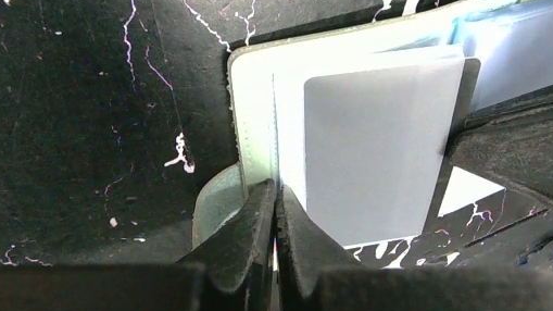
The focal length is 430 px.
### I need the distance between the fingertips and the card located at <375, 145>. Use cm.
3.8cm

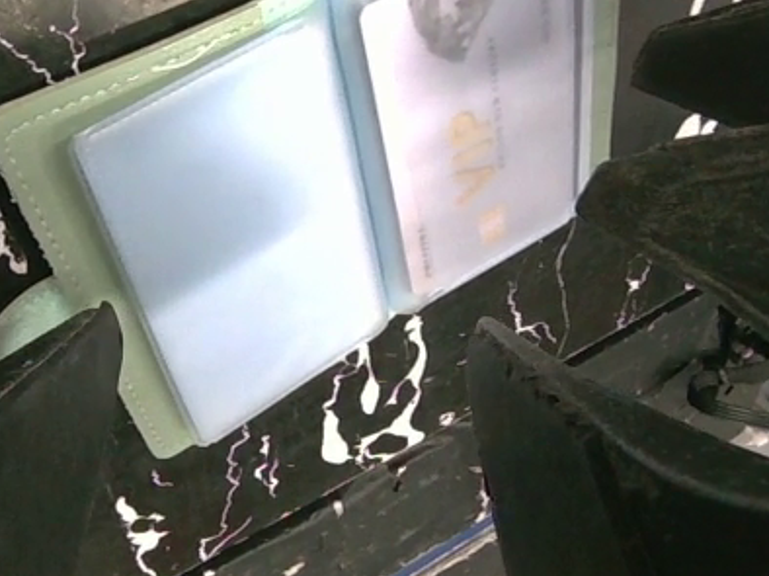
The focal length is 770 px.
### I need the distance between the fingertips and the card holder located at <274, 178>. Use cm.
3.7cm

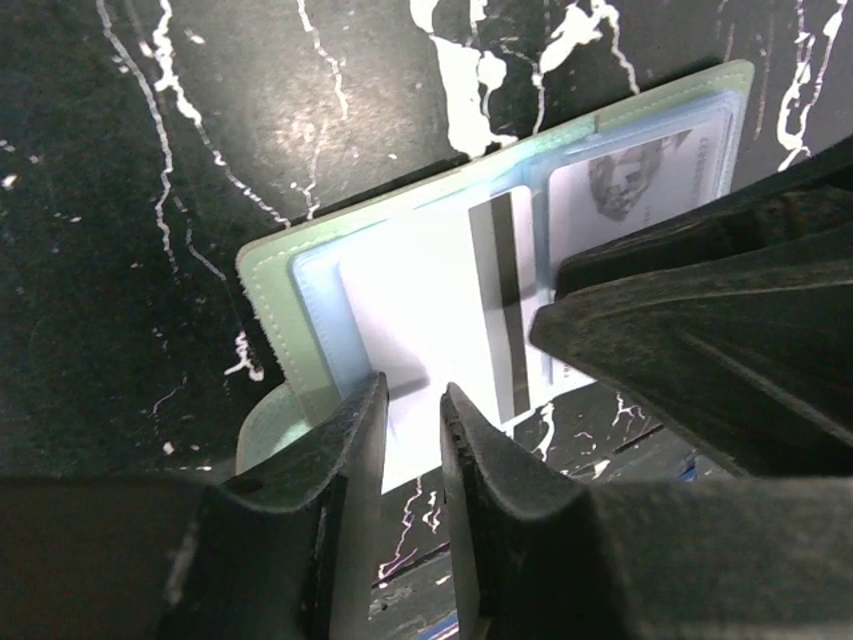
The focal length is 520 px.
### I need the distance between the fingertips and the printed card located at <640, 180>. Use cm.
9.0cm

